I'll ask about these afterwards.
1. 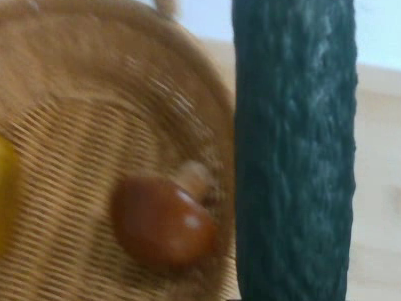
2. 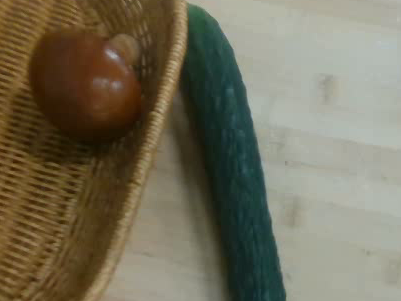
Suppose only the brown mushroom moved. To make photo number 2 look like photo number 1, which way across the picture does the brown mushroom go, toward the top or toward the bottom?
toward the bottom
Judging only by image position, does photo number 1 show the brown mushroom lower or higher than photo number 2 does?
lower
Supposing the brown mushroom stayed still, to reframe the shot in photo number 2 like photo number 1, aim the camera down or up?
up
